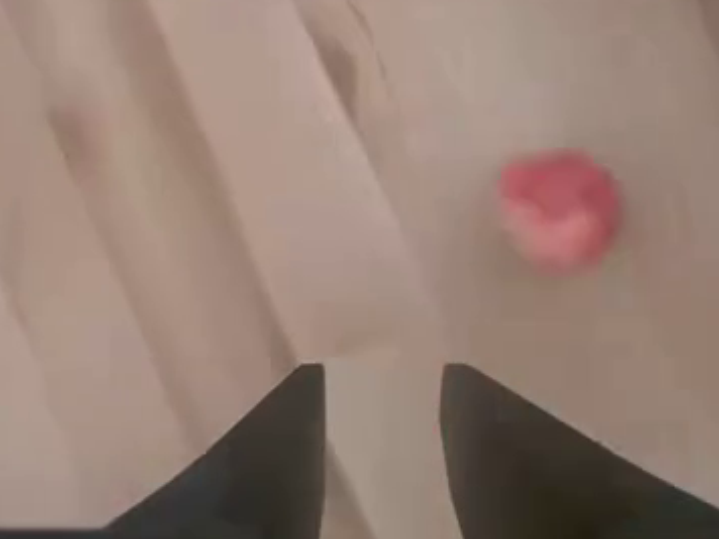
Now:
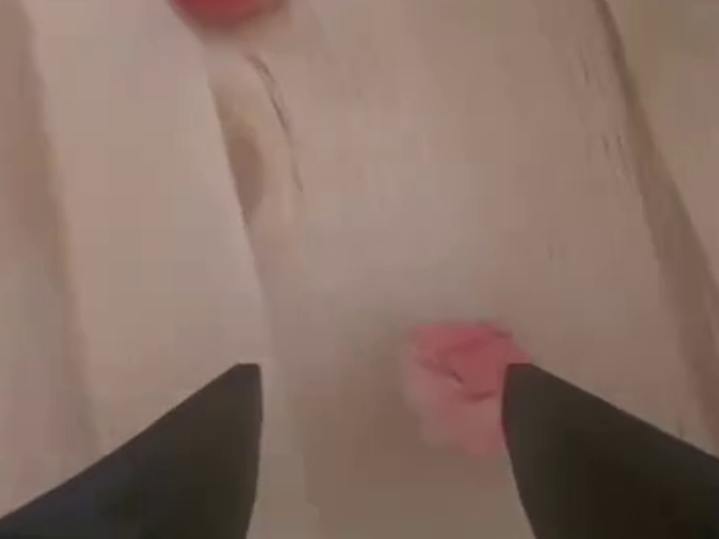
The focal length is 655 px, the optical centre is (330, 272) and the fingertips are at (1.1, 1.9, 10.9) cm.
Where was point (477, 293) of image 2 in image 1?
[554, 128]
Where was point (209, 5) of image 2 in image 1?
out of view
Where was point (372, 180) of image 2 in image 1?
[446, 55]
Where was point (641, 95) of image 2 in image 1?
out of view
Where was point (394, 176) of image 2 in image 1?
[464, 46]
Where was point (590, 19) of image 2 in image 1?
out of view
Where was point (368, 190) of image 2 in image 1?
[444, 64]
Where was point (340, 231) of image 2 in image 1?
[427, 104]
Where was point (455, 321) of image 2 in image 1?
[536, 160]
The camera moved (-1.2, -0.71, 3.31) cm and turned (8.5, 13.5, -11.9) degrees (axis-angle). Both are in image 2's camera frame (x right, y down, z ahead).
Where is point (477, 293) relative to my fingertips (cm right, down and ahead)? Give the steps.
Match in image 1: (554, 128)
Lens distortion: small
With the camera's turn undone = (554, 128) rotated by (-8.5, -13.5, 11.9) degrees = (403, 262)
Parallax in x = 403 - 477 = -74 px
Pixels from centre = 403 - 330 = 73 px
Depth = (focal length * move right - pixels from centre * move ahead) / parallax = (655 * (-1.2) - 73 * 3.31) / (-74) = (-786 - 241.63) / (-74) = -1027.63 / (-74) = 13.9 cm
Right of the camera = (x - centre x) * depth / focal length = (477 - 330) * 13.9 / 655 = 3.1 cm
Down from the camera = (y - centre y) * depth / focal length = (293 - 272) * 13.9 / 655 = 0.4 cm
From the fingertips = (right, down, depth) - fingertips = (3.1, 0.4, 13.9) - (1.1, 1.9, 10.9) = (2.0, -1.5, 3.0) cm
Would the fingertips close on that exact spot? no
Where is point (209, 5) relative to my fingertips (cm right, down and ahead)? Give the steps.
Match in image 1: out of view, so can't triangulate
Estimated depth: about 14.7 cm
Right of the camera = (x - centre x) * depth / focal length = (209 - 330) * 14.7 / 655 = -2.7 cm
Down from the camera = (y - centre y) * depth / focal length = (5 - 272) * 14.7 / 655 = -6.0 cm
From the fingertips = (right, down, depth) - fingertips = (-2.7, -6.0, 14.7) - (1.1, 1.9, 10.9) = (-3.8, -7.9, 3.8) cm
Would the fingertips close on that exact spot? no
